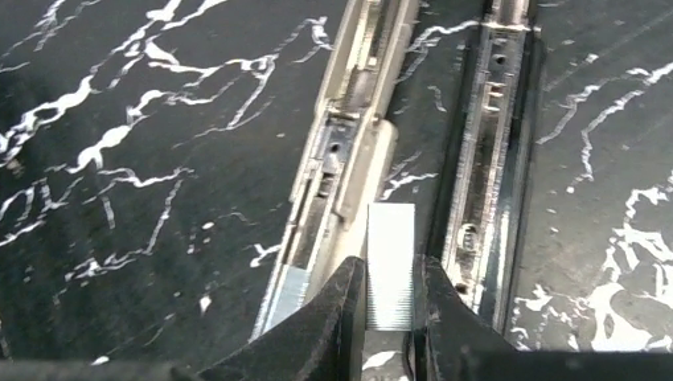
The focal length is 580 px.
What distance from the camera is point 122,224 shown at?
28.6cm

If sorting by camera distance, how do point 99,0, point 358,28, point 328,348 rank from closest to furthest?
point 328,348
point 358,28
point 99,0

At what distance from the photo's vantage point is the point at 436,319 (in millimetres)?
97

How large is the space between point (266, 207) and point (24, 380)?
229 millimetres

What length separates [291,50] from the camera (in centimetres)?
27.9

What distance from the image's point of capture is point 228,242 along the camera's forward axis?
26.7 cm

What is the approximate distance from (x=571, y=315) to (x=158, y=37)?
0.780ft

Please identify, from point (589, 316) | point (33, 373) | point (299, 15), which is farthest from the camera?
point (299, 15)

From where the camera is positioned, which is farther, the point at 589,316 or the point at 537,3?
the point at 537,3

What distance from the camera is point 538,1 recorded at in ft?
0.805

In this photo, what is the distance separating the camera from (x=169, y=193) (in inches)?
11.08

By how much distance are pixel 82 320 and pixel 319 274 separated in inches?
4.88

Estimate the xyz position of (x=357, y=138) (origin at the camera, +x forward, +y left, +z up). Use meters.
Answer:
(0.228, -0.009, 0.021)

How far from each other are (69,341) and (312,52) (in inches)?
6.86

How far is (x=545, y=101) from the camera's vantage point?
0.772 feet

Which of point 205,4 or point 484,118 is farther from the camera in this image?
point 205,4

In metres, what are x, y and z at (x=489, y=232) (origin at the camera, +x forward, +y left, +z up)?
(0.205, -0.056, -0.015)

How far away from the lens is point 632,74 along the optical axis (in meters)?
0.227

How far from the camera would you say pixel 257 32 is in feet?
0.942

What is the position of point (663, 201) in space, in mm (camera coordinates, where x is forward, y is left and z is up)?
(212, -130, -4)

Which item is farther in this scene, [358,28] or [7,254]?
[7,254]

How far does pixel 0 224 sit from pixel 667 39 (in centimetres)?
32.4

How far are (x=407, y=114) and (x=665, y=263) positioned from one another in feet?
0.406
